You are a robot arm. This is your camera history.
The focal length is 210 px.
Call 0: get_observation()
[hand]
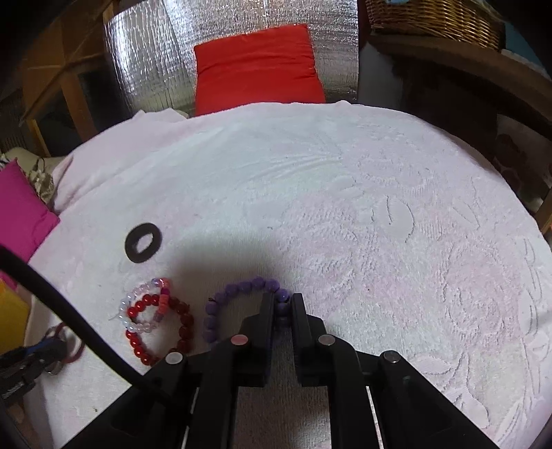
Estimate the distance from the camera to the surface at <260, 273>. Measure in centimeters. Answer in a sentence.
From the viewpoint of this photo, the surface at <260, 273> is 15.0 cm away.
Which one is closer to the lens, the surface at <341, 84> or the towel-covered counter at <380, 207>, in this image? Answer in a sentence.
Of the surface at <341, 84> and the towel-covered counter at <380, 207>, the lower depth value goes to the towel-covered counter at <380, 207>.
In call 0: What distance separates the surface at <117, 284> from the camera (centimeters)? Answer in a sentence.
The camera depth at the surface at <117, 284> is 15.8 cm.
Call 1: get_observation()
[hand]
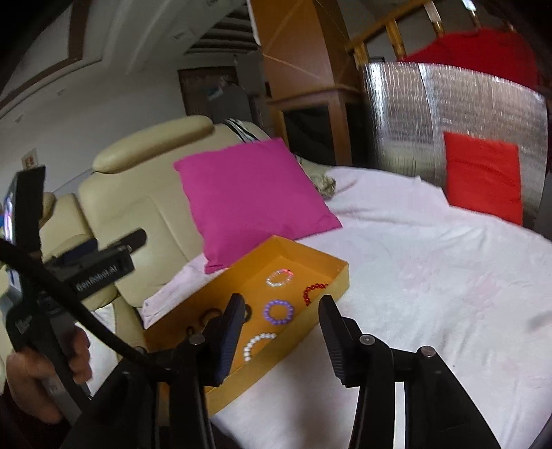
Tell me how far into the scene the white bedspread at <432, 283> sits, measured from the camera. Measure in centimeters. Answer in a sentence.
The white bedspread at <432, 283> sits 33.7 cm from the camera.
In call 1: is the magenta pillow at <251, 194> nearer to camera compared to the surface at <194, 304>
no
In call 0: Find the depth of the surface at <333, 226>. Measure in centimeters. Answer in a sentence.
Measured from the camera, the surface at <333, 226> is 17.2 cm away.
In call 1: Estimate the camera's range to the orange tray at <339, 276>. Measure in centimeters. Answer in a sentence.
The estimated depth of the orange tray at <339, 276> from the camera is 34.0 cm.
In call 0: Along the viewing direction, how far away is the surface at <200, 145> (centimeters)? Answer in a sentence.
The camera depth at the surface at <200, 145> is 32.1 cm.
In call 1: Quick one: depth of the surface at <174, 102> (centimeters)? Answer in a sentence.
The surface at <174, 102> lies at roughly 321.4 cm from the camera.
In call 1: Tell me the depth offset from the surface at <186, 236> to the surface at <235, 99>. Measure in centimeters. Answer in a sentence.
The range offset of the surface at <235, 99> beyond the surface at <186, 236> is 305.9 cm.
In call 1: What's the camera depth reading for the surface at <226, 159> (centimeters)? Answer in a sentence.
The range from the camera to the surface at <226, 159> is 57.1 cm.
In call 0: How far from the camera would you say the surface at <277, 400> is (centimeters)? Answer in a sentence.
The z-distance from the camera to the surface at <277, 400> is 9.6 cm.
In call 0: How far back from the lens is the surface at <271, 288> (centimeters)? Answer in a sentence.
The estimated depth of the surface at <271, 288> from the camera is 13.8 cm.
